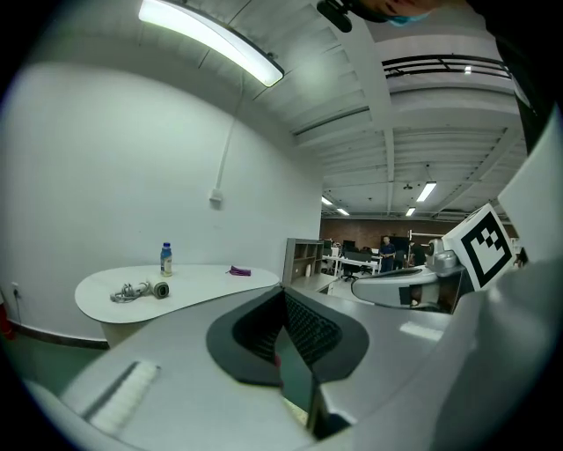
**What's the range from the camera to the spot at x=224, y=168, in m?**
1.14m

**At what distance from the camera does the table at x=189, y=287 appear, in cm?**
61cm

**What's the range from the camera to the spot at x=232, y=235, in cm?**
125cm

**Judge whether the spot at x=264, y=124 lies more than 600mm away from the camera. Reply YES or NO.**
YES

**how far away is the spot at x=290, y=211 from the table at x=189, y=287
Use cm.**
153cm

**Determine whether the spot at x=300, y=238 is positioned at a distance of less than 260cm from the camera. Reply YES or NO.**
YES

